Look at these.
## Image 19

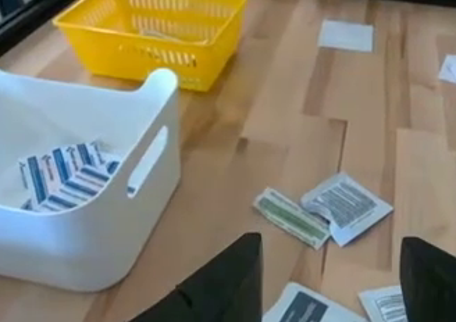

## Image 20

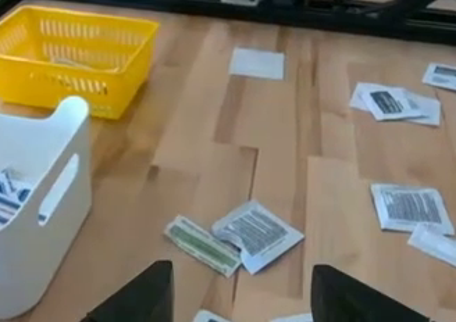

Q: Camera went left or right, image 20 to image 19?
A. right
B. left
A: B.
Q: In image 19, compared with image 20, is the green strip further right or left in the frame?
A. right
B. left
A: A.
